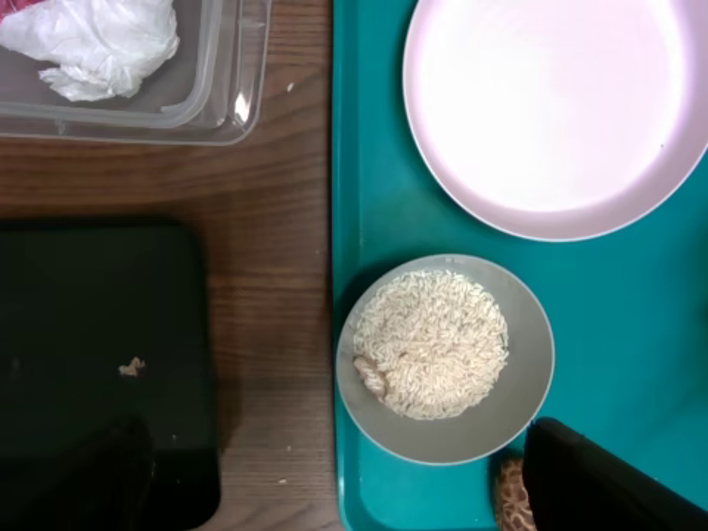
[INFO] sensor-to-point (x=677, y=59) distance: 29 centimeters
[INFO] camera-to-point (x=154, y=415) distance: 30 centimeters
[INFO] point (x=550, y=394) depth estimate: 32 centimeters
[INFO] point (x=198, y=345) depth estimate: 30 centimeters
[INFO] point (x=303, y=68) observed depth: 28 centimeters
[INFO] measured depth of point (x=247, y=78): 28 centimeters
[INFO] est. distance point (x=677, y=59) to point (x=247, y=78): 26 centimeters
